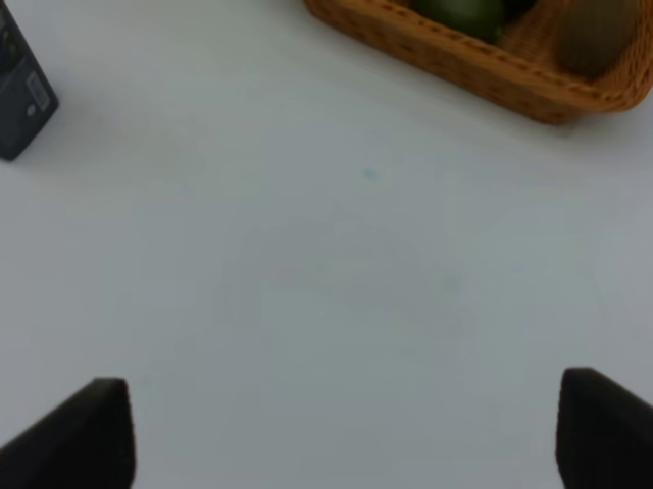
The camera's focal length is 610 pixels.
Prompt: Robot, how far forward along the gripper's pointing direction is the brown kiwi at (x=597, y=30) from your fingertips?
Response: 15.1 in

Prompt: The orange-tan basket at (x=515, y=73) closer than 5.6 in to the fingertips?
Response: no

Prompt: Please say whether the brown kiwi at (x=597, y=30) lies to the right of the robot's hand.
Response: yes

